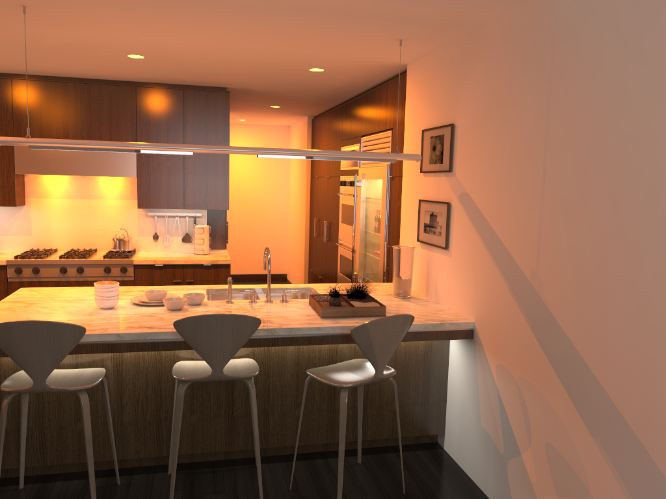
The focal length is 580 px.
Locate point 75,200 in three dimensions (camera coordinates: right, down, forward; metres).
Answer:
(-2.59, -0.49, 5.80)

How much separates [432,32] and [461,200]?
101cm

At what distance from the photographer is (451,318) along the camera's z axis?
3377 millimetres

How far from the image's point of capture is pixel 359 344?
2.81 m

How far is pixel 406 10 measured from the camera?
3.00 m

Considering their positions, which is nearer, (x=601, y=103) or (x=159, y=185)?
(x=601, y=103)

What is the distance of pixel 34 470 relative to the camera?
128 inches

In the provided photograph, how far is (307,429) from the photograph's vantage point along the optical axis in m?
3.48

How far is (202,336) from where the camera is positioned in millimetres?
2796

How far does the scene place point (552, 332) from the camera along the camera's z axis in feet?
8.49

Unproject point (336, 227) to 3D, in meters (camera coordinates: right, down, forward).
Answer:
(0.04, -0.26, 6.72)

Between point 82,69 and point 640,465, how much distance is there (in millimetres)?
4971

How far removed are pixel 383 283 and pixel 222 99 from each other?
8.55 ft

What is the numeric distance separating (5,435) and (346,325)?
192 centimetres

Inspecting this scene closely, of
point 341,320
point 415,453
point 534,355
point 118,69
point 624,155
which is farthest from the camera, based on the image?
point 118,69

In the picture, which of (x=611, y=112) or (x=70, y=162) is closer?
(x=611, y=112)

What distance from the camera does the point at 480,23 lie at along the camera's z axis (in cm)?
322

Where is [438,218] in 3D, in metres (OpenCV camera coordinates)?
(0.69, -0.20, 3.77)

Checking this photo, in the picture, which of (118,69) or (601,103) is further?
(118,69)

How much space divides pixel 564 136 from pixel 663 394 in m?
1.13

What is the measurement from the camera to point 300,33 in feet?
11.6

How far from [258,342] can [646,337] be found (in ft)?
5.93

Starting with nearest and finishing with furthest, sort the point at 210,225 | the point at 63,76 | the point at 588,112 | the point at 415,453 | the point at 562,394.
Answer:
the point at 588,112, the point at 562,394, the point at 415,453, the point at 63,76, the point at 210,225
